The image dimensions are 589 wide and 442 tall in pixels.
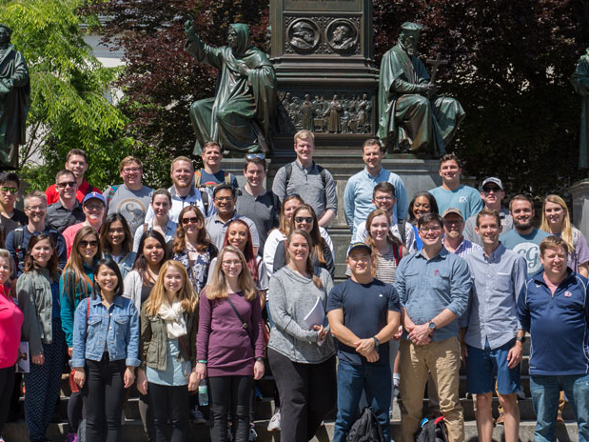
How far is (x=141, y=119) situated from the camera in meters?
24.0

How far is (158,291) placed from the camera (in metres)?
7.75

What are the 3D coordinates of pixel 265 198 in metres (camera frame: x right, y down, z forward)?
(-0.27, -0.21, 9.40)

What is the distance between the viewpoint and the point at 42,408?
799 centimetres

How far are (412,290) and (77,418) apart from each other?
276 centimetres

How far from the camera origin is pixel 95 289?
784 centimetres

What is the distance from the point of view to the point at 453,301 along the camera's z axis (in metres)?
7.53

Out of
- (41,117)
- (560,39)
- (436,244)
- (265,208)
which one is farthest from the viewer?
(41,117)

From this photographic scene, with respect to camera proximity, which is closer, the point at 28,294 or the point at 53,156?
the point at 28,294

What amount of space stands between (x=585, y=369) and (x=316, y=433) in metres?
2.28

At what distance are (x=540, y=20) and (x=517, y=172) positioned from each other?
15.9 ft

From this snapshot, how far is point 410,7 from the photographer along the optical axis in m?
21.6

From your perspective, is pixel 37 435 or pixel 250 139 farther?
pixel 250 139

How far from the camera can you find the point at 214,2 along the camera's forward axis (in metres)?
23.5

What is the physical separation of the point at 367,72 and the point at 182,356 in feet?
22.0

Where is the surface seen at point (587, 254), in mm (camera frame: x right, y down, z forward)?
(2381, 275, 8243)

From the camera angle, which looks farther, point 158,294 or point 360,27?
point 360,27

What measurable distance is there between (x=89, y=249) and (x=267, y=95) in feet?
16.4

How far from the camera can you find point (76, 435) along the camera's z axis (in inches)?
306

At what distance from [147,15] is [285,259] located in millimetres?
18719

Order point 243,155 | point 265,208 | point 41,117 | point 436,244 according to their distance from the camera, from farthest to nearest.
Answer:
1. point 41,117
2. point 243,155
3. point 265,208
4. point 436,244

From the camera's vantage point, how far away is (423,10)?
70.1 feet

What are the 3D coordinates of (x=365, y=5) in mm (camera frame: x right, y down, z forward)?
(952, -2875, 13515)
